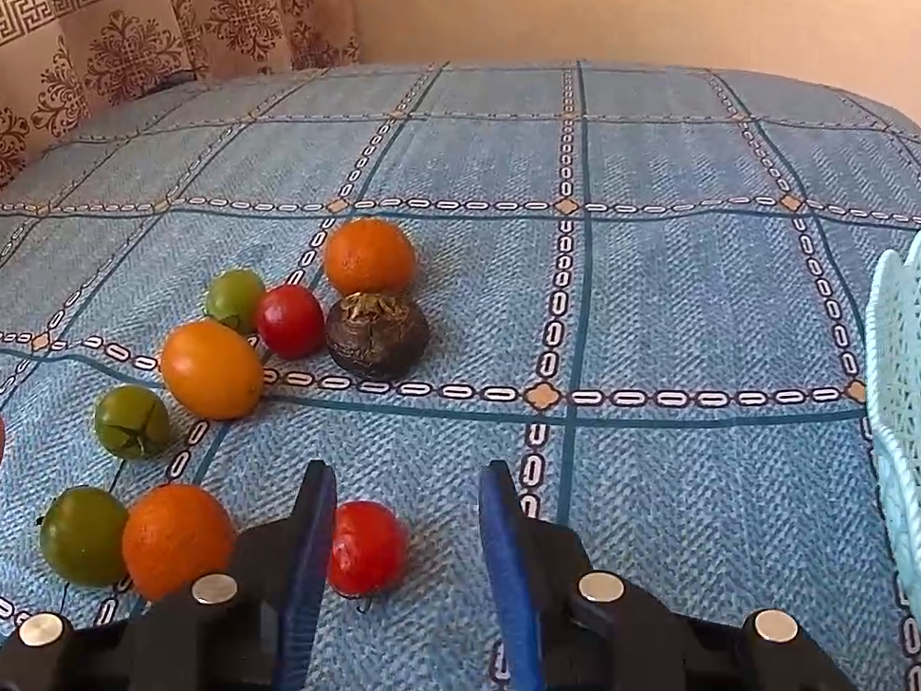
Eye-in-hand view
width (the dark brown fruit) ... 0.039 m.
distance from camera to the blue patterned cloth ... 0.248 m.
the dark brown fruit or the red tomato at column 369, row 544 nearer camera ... The red tomato.
